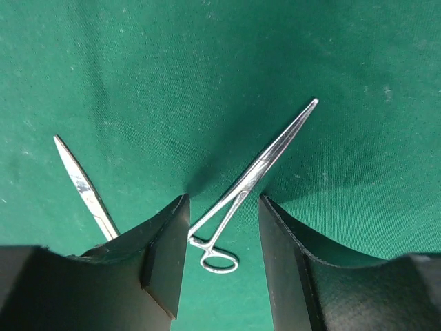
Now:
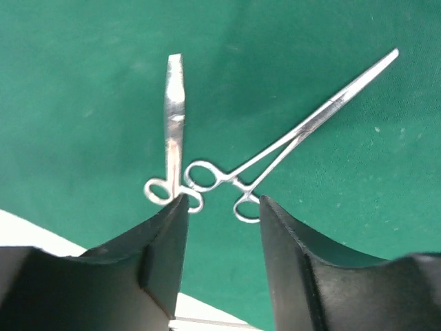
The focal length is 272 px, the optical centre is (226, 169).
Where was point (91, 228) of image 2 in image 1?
hidden
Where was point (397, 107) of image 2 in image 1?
[308, 153]
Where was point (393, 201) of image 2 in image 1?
[343, 236]
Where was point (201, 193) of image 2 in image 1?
hidden
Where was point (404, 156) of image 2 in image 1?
[337, 196]
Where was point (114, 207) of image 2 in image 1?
hidden
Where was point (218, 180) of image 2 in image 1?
hidden
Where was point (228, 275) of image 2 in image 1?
[211, 314]
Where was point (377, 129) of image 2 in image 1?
[296, 176]
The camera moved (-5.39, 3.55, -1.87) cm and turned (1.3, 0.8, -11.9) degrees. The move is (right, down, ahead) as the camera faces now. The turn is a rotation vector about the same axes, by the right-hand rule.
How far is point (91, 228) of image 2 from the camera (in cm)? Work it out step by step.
Match in image 1: hidden, so can't triangulate
Depth by eye ≈ 32.4 cm
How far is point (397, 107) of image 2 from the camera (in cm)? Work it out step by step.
Match in image 1: (308, 153)
Lens distortion: small
Without the rotation = (308, 153) rotated by (-1.3, -0.8, 11.9) degrees = (305, 176)
Parallax in x = 305 - 397 = -92 px
Pixels from centre = 305 - 226 = 79 px
Depth = (focal length · move right - pixels from centre · move ahead) / parallax = (272 · (-5.39) - 79 · (-1.87)) / (-92) = (-1466.08 - (-147.73)) / (-92) = -1318.35 / (-92) = 14.3 cm
